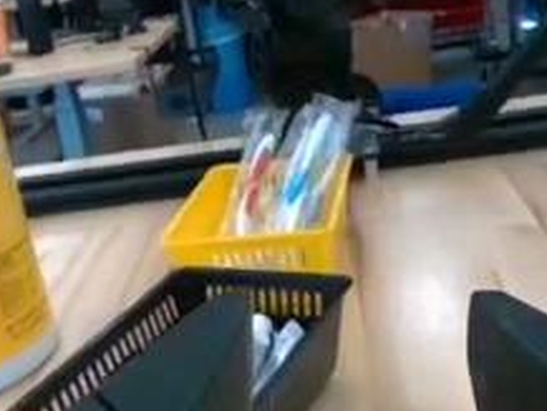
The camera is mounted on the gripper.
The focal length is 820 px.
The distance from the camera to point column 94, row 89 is 2.617 m.
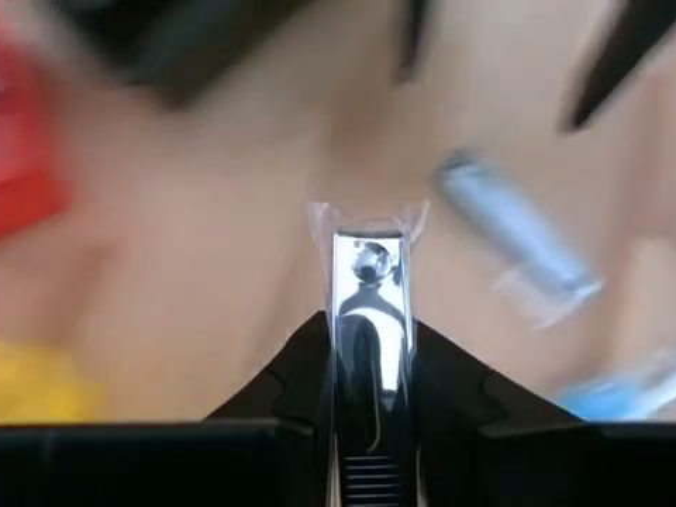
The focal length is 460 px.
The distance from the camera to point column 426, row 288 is 0.188 m.
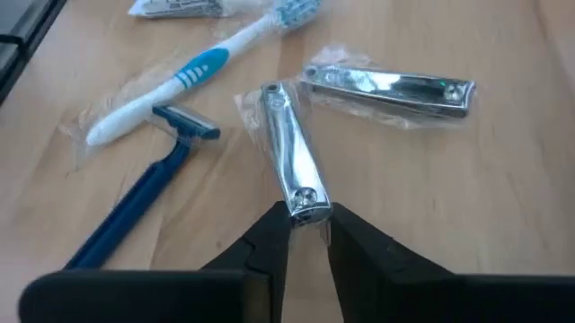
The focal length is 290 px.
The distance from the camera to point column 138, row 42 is 0.201 m.
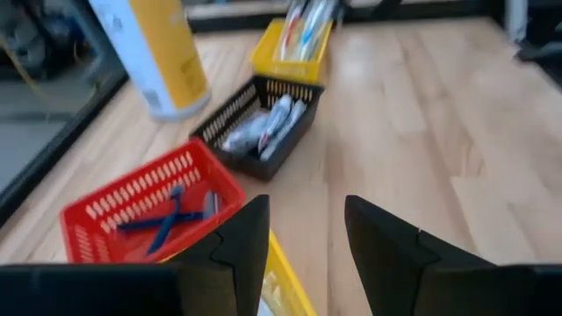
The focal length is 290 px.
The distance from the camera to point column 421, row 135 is 0.371 m.
